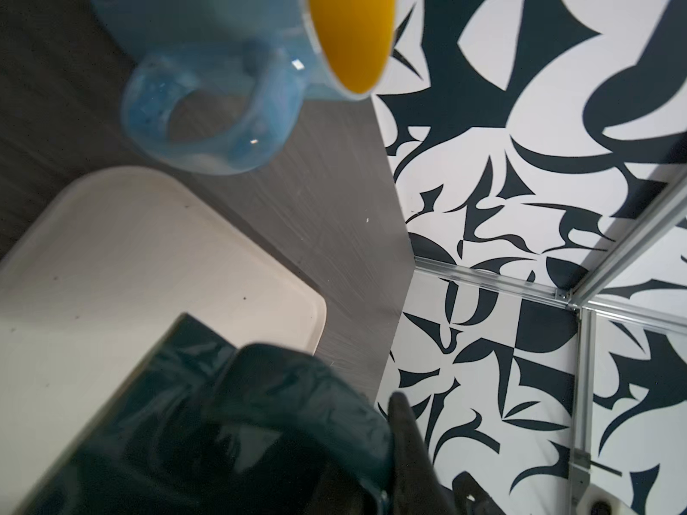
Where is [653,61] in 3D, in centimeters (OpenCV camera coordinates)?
(31.5, -18.6, 25.0)

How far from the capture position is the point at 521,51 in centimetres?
29.5

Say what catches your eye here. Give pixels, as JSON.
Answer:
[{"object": "mug", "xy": [220, 424]}]

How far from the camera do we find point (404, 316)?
2.732 ft

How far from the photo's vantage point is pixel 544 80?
310mm

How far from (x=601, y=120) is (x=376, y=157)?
0.294m

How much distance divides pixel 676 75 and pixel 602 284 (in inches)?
16.49

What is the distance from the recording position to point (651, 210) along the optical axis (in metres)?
0.367

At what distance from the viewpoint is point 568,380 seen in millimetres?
632

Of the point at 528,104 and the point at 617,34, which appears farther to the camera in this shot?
the point at 528,104

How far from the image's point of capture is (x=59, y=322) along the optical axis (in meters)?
0.155

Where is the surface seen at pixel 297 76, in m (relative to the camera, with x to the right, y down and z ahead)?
(-0.016, -0.063, 0.107)

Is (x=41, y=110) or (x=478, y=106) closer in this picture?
(x=41, y=110)

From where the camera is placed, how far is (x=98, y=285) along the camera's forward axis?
0.164m

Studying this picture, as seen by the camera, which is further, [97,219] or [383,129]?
[383,129]

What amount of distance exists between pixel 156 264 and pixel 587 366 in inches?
32.51

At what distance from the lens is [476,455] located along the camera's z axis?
2.116 ft

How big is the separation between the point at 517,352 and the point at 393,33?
766 mm
